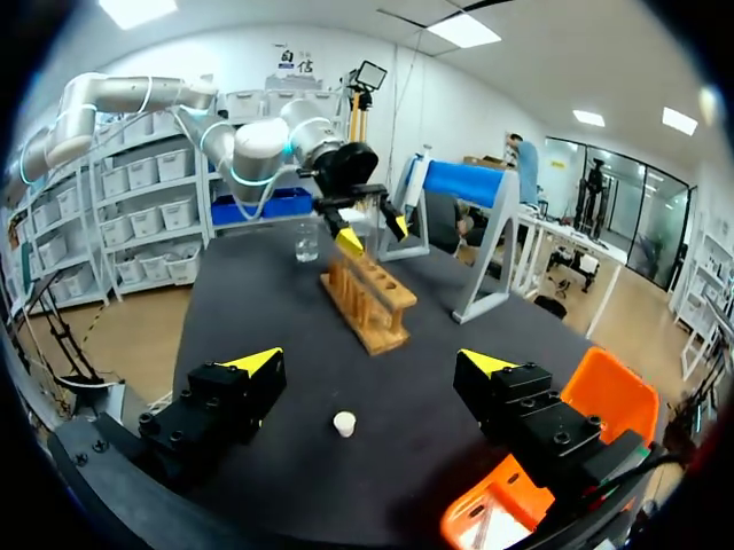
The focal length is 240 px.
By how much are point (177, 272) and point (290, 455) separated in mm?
1991

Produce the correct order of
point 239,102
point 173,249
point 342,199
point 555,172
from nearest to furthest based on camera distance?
point 342,199
point 239,102
point 173,249
point 555,172

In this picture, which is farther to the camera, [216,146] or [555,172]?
[555,172]

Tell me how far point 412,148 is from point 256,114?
1.963 m

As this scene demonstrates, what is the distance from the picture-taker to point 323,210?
1.128ft

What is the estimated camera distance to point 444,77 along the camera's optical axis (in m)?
2.494

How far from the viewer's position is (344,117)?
5.778 ft

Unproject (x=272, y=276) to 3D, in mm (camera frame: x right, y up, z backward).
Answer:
(-230, -20, -528)

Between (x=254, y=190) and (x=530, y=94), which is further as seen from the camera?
(x=530, y=94)

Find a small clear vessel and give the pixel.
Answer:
[306,243]

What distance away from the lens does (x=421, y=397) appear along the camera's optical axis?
270mm

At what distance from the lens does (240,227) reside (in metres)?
2.012

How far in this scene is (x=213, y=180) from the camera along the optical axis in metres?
1.813

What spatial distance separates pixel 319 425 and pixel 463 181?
454 millimetres

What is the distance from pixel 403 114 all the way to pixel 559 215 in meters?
4.459

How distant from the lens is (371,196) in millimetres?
403

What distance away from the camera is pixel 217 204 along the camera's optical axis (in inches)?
66.10

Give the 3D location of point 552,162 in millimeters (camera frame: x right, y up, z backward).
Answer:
(4310, 2530, -4174)
